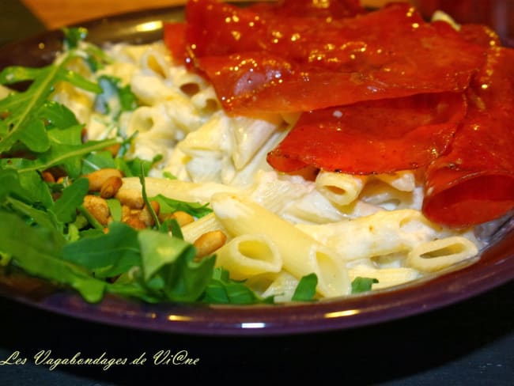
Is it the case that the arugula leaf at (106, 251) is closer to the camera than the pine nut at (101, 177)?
Yep
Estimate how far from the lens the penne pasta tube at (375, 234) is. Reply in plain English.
The depth is 32.8 cm.
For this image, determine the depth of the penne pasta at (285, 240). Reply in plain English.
The camera is 32.0 cm from the penne pasta at (285, 240).
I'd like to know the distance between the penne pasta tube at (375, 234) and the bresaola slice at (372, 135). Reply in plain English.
Somewhere around 3.6 cm.
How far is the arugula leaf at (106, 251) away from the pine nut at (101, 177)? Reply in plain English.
~8.2 cm
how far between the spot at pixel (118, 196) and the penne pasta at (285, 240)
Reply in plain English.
The distance is about 7.0 cm.
